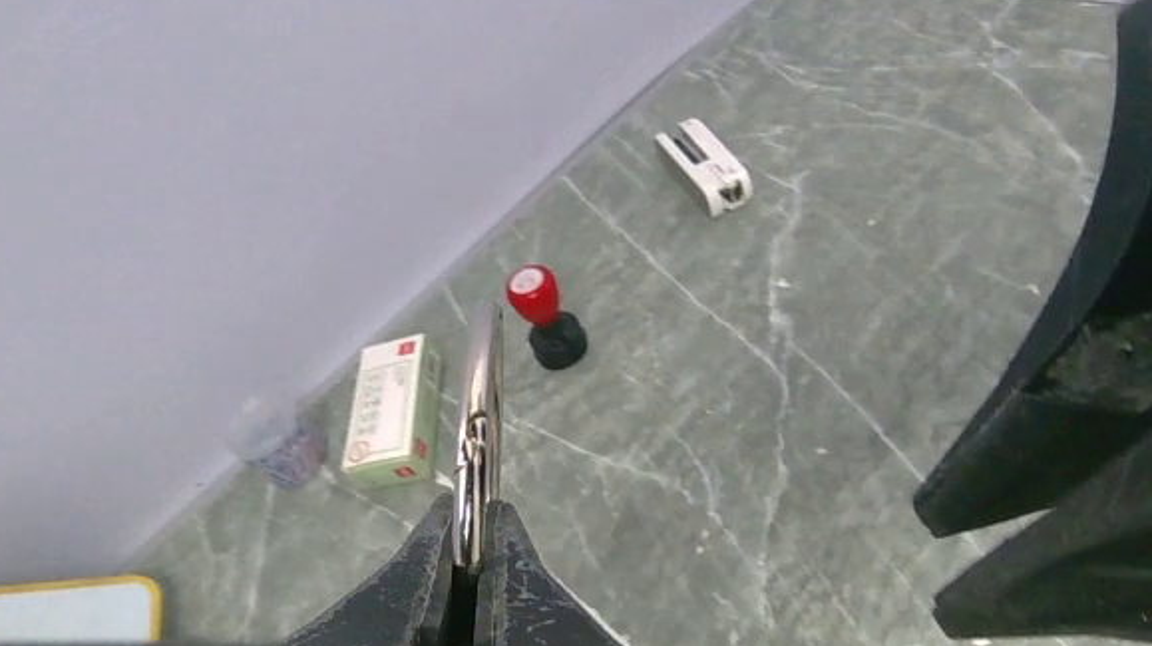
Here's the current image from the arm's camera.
Panning which way, left or right, would be sensible if you want the whiteboard located at (106, 607) centred in the shot?
Answer:
left
For someone being photographed and looking back at this camera, is the whiteboard located at (106, 607) on their right or left?
Answer:
right
